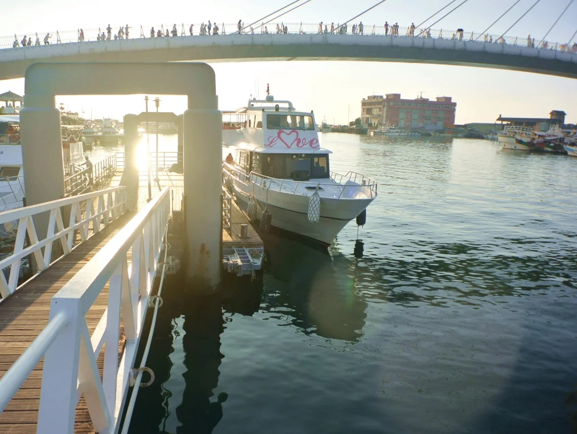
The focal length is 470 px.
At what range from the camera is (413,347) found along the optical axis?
31.0 feet

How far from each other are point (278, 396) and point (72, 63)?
777cm

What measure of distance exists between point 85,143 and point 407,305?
70.8m

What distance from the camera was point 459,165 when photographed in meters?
54.3

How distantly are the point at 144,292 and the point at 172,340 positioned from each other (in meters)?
4.18

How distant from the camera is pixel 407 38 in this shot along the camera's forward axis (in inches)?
1813

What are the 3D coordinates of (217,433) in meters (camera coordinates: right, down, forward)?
(-1.00, 3.07, 6.67)

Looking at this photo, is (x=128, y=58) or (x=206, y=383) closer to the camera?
(x=206, y=383)

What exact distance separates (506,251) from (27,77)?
1599 cm

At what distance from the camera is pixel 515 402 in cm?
761

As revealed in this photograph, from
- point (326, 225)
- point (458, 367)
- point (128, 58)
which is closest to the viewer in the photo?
point (458, 367)

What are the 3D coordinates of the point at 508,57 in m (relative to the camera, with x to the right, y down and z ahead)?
(22.48, -16.26, 47.97)

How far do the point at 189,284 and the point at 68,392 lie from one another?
9226 mm

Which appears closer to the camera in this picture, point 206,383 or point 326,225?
point 206,383

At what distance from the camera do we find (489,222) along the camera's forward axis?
22.5 m

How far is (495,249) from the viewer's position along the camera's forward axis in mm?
17562

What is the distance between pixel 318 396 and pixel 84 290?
6.25 metres

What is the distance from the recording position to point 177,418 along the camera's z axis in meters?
6.95

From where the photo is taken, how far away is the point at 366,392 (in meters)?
7.78

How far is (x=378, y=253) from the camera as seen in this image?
55.4ft

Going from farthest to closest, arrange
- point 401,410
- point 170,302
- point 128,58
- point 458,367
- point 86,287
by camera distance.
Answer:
point 128,58 → point 170,302 → point 458,367 → point 401,410 → point 86,287

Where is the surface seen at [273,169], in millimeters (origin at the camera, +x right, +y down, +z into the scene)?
(-631, -1984, 19562)

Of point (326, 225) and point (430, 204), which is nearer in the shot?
point (326, 225)
